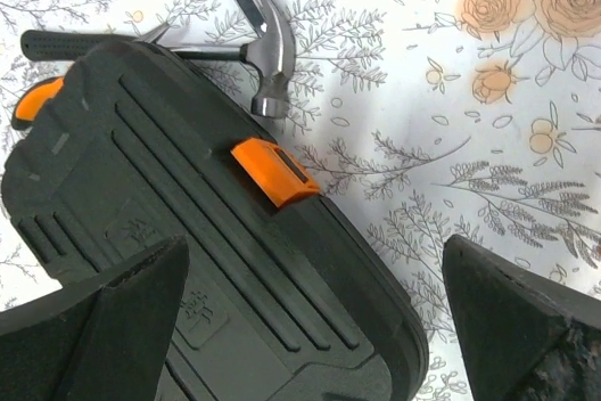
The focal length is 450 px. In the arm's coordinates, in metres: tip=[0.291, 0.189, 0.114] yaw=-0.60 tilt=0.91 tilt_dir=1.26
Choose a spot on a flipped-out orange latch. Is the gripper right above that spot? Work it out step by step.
Flipped-out orange latch: pixel (280, 176)
Going straight down, the gripper lands at: (383, 219)
Gap right in the picture ≈ -0.037 m
Gap up in the picture ≈ 0.024 m
Picture right, in the arm's axes = (cos(yaw), sin(yaw)) = (cos(-0.60), sin(-0.60)) = (0.825, -0.565)
Picture up, in the arm's axes = (-sin(yaw), cos(yaw)) = (0.565, 0.825)
Move = gap right * picture right + gap up * picture up = -0.037 * (0.825, -0.565) + 0.024 * (0.565, 0.825) = (-0.017, 0.041) m
Goal = tip + move = (0.291, 0.189) + (-0.017, 0.041) = (0.274, 0.230) m
Length of the move = sqrt((-0.017)^2 + 0.041^2) = 0.044 m
Lined up (within 0.02 m)? 0.044 >= 0.02, so no
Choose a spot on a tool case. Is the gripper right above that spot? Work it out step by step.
Tool case: pixel (297, 354)
Going straight down, the gripper lands at: (383, 219)
Gap right in the picture ≈ -0.025 m
Gap up in the picture ≈ -0.056 m
Picture right, in the arm's axes = (cos(yaw), sin(yaw)) = (cos(-0.60), sin(-0.60)) = (0.825, -0.565)
Picture up, in the arm's axes = (-sin(yaw), cos(yaw)) = (0.565, 0.825)
Move = gap right * picture right + gap up * picture up = -0.025 * (0.825, -0.565) + (-0.056) * (0.565, 0.825) = (-0.052, -0.032) m
Goal = tip + move = (0.291, 0.189) + (-0.052, -0.032) = (0.239, 0.157) m
Length of the move = sqrt((-0.052)^2 + (-0.032)^2) = 0.061 m
Lined up (within 0.02 m)? 0.061 >= 0.02, so no
